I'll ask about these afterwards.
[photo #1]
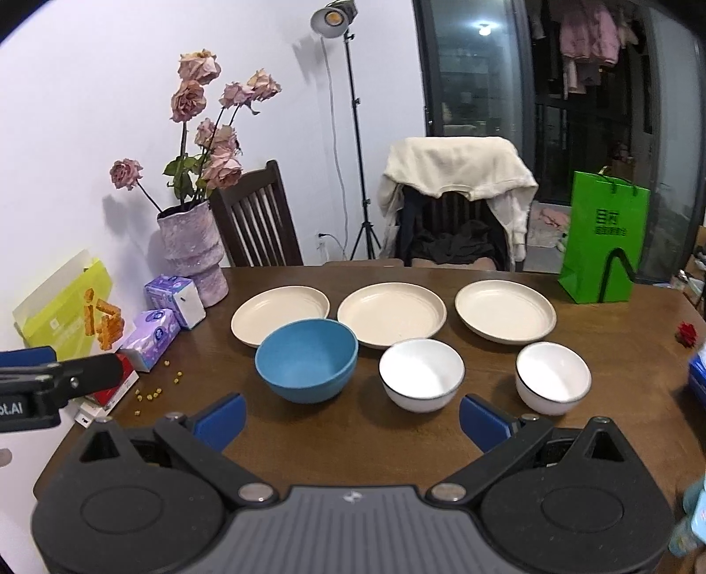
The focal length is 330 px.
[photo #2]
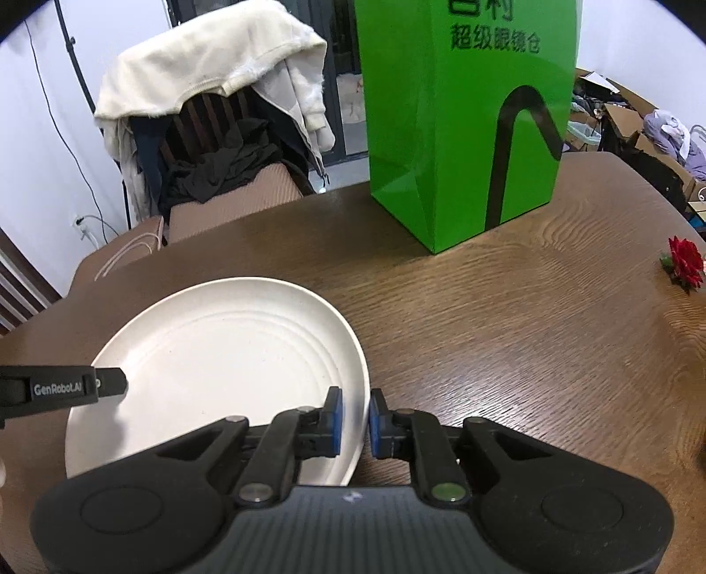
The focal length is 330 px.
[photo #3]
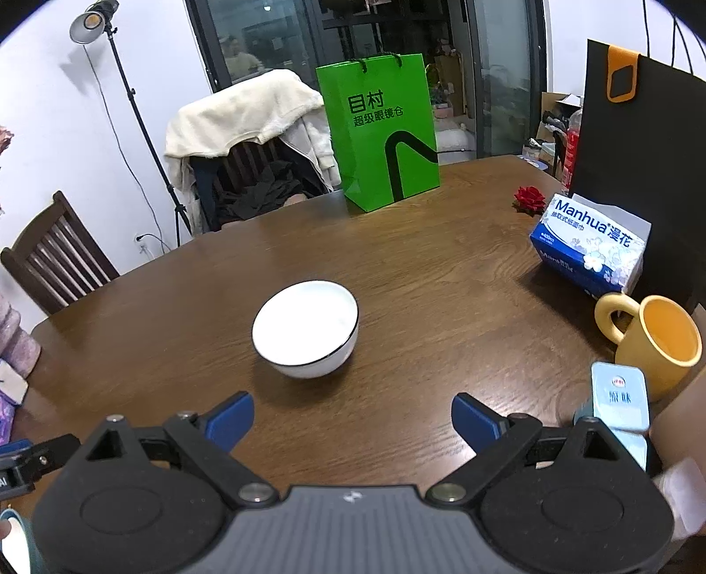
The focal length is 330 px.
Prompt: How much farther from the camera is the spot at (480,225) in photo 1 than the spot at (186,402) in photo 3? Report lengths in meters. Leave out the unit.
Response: 0.98

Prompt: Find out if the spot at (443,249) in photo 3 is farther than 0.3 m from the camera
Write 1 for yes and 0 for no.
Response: 1

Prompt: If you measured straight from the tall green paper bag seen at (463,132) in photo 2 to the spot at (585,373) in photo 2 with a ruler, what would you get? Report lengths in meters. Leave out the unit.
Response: 0.19

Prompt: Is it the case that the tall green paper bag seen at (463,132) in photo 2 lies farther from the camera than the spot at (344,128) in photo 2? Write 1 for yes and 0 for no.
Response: 0

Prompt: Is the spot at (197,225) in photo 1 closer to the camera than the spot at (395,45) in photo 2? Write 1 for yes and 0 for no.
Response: 0

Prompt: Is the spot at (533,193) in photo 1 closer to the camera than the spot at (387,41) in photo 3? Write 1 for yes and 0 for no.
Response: 1

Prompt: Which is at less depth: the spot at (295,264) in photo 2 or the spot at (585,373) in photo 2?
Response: spot at (585,373) in photo 2

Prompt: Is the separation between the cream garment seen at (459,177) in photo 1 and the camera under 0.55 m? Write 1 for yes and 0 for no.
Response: 0

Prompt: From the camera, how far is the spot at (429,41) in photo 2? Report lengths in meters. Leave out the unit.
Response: 0.13

